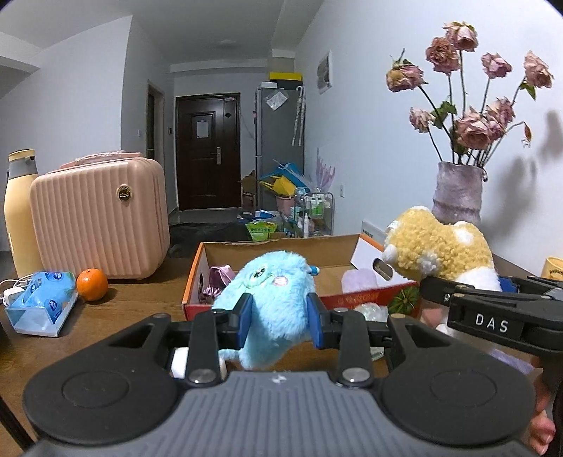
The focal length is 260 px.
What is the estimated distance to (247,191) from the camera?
448.7 centimetres

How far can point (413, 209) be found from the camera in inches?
7.67

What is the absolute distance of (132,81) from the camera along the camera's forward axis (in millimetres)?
2254

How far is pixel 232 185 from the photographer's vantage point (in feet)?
15.54

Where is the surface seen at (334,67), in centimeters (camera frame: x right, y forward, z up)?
(44.1, 180.0, 136.2)

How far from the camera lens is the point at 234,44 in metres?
3.14

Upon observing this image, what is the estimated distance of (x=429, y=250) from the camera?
0.567 ft

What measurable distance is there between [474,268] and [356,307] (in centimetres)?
17.5

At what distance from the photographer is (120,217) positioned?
1.366 feet

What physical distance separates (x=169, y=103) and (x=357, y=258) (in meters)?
4.52

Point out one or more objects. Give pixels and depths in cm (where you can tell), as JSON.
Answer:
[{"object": "blue plush toy", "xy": [272, 291], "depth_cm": 15.6}, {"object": "cardboard box", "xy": [264, 246]}]

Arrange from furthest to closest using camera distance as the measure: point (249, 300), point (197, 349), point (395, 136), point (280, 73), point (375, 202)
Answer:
point (280, 73), point (375, 202), point (395, 136), point (249, 300), point (197, 349)

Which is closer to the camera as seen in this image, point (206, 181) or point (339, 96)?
point (339, 96)

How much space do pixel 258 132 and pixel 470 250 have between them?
2.96 m

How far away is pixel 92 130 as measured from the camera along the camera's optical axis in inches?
81.94

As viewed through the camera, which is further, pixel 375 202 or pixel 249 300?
pixel 375 202

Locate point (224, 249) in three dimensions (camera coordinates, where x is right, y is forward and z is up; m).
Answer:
(-0.107, 0.498, -0.028)

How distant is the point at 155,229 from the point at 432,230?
18.04 inches
